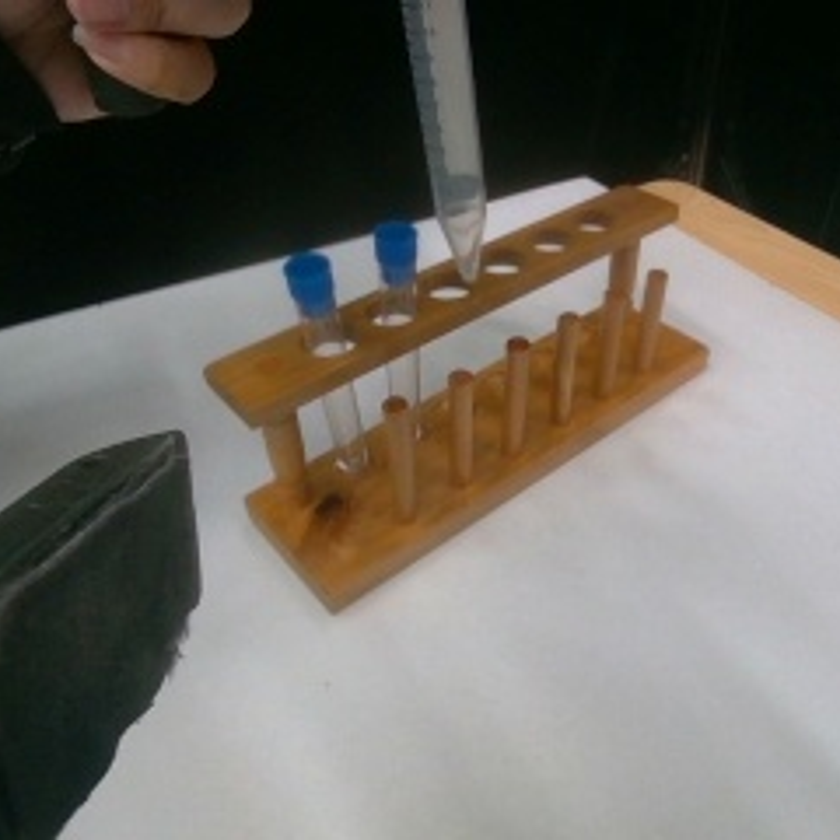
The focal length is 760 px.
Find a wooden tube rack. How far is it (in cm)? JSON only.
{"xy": [334, 523], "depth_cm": 31.2}
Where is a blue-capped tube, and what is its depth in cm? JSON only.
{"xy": [309, 267], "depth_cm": 25.8}
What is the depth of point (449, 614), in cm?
29.5
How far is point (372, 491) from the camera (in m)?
0.326
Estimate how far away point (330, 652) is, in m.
0.282
